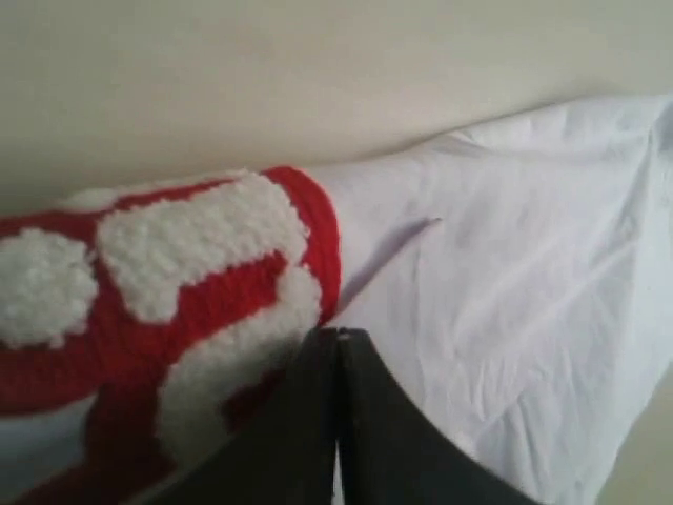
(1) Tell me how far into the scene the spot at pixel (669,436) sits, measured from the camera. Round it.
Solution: About 44cm.
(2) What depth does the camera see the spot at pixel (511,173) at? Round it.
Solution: About 25cm.
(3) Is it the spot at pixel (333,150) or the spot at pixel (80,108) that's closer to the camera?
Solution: The spot at pixel (80,108).
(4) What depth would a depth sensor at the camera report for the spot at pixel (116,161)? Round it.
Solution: About 13cm.
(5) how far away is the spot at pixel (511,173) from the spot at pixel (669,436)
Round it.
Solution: About 34cm.
